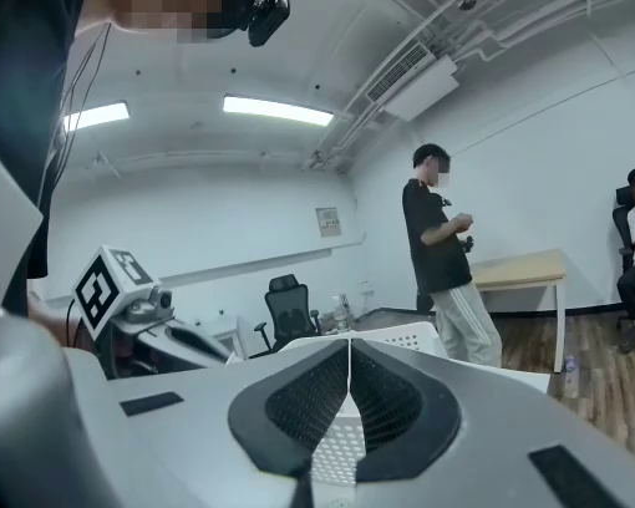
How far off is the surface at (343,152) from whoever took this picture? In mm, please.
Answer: 3150 mm.
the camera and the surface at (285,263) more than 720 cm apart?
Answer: No.
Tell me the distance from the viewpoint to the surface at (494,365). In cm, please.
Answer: 66.3 cm.
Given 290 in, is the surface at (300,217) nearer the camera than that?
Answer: Yes.
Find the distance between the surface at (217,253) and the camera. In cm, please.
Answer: 262.4 cm.
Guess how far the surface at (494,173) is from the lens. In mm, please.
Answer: 1427 mm.
